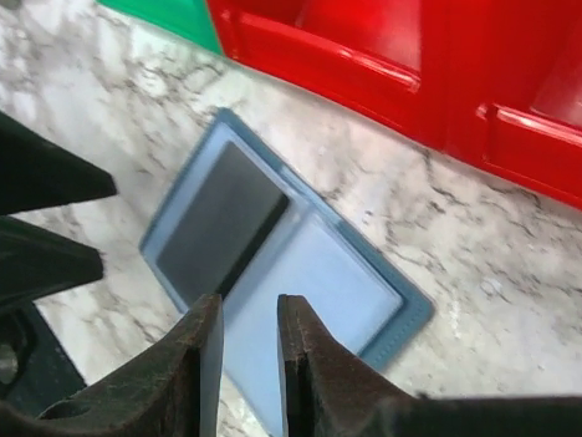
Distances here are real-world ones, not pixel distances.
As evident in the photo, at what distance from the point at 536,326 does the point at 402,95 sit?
0.098 meters

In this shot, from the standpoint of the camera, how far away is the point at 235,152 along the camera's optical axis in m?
0.285

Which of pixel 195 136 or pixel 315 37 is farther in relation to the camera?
pixel 195 136

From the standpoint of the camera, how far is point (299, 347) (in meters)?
0.100

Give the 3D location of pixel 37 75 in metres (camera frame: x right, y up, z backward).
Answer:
(-0.198, 0.111, -0.417)

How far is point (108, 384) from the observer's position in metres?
0.083

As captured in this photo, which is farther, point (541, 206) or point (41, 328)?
point (41, 328)

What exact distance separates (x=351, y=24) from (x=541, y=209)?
0.388 ft

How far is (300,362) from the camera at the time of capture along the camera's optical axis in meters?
0.093

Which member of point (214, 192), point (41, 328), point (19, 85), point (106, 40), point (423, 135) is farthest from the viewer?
point (19, 85)

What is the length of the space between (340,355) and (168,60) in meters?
0.273

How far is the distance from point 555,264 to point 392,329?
68 millimetres

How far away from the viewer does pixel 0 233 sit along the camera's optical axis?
200mm

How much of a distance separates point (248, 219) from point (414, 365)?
0.107 metres

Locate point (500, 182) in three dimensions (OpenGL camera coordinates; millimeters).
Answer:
(81, 14, -210)

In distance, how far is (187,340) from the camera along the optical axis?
10.4cm

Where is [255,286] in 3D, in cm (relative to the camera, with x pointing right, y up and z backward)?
(-1.8, -3.5, -27.0)

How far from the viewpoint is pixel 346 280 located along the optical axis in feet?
0.801

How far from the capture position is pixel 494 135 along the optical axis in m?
0.171

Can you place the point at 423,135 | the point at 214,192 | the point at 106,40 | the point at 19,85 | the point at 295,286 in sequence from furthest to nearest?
the point at 19,85 > the point at 106,40 > the point at 214,192 > the point at 295,286 > the point at 423,135

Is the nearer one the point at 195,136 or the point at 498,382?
the point at 498,382

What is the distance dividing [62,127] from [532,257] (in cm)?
32.9

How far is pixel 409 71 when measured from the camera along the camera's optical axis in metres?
0.185
